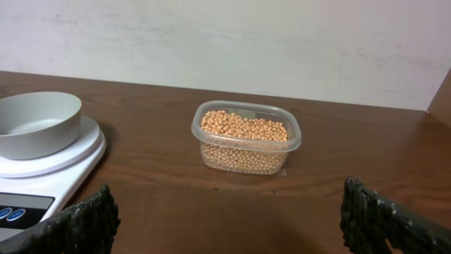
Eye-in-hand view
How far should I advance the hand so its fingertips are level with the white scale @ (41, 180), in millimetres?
About 150 millimetres.

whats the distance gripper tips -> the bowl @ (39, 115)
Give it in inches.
approx 14.8 inches

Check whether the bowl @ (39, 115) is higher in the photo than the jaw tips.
Yes.

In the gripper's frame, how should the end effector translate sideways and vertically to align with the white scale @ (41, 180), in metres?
It's 0.223 metres left and 0.105 metres down.

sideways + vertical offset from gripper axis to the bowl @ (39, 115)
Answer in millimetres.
Go 280 millimetres left and 57 millimetres down.

